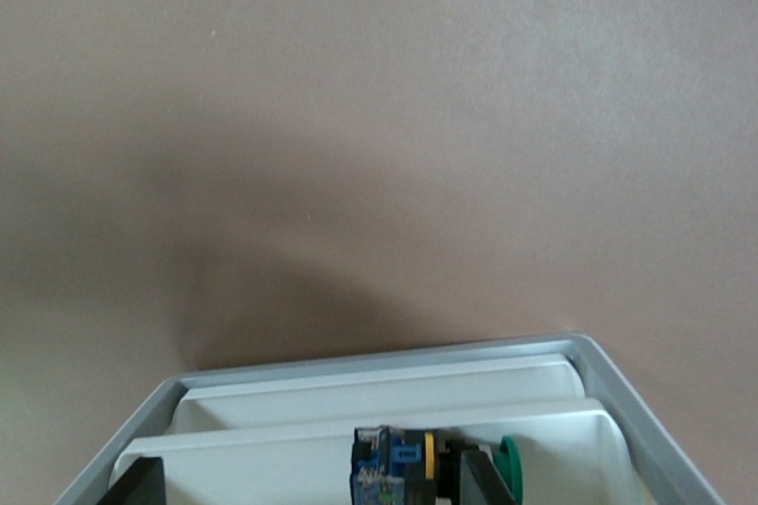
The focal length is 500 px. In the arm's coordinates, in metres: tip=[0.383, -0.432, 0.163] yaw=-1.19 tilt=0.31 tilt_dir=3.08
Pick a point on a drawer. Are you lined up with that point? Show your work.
Drawer: at (317, 460)
Where the gripper would land: (365, 279)
Gap right in the image ~ -0.014 m
Gap up in the image ~ -0.060 m
Image right, in the arm's axes = (cos(yaw), sin(yaw)) = (cos(-1.19), sin(-1.19)) = (0.372, -0.928)
Image up, in the arm's axes = (-sin(yaw), cos(yaw)) = (0.928, 0.372)
Move = gap right * image right + gap up * image up = -0.014 * (0.372, -0.928) + (-0.060) * (0.928, 0.372) = (-0.061, -0.009) m
New position = tip + move = (0.383, -0.432) + (-0.061, -0.009) = (0.322, -0.441) m
Distance to move = sqrt((-0.061)**2 + (-0.009)**2) = 0.062 m
Lined up (within 0.02 m)? 0.062 >= 0.02, so no
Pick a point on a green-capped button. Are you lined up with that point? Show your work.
Green-capped button: at (439, 475)
Where the gripper would land: (365, 279)
Gap right in the image ~ 0.045 m
Gap up in the image ~ -0.045 m
Image right, in the arm's axes = (cos(yaw), sin(yaw)) = (cos(-1.19), sin(-1.19)) = (0.372, -0.928)
Image up, in the arm's axes = (-sin(yaw), cos(yaw)) = (0.928, 0.372)
Move = gap right * image right + gap up * image up = 0.045 * (0.372, -0.928) + (-0.045) * (0.928, 0.372) = (-0.025, -0.058) m
New position = tip + move = (0.383, -0.432) + (-0.025, -0.058) = (0.358, -0.490) m
Distance to move = sqrt((-0.025)**2 + (-0.058)**2) = 0.063 m
Lined up (within 0.02 m)? 0.063 >= 0.02, so no
